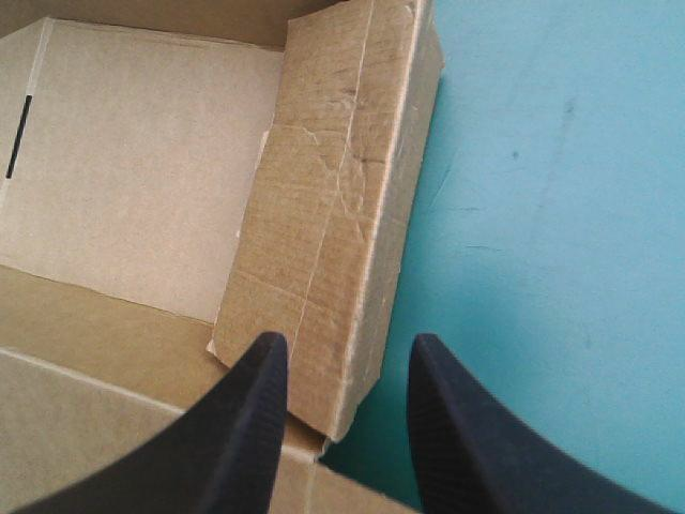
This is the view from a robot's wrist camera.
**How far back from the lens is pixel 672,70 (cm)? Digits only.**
28.4

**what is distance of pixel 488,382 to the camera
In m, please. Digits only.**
0.287

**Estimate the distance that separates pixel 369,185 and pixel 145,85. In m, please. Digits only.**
0.210

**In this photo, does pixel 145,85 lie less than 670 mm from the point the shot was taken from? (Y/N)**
Y.

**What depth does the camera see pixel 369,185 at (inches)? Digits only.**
8.4

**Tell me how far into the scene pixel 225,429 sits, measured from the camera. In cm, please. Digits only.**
7.9

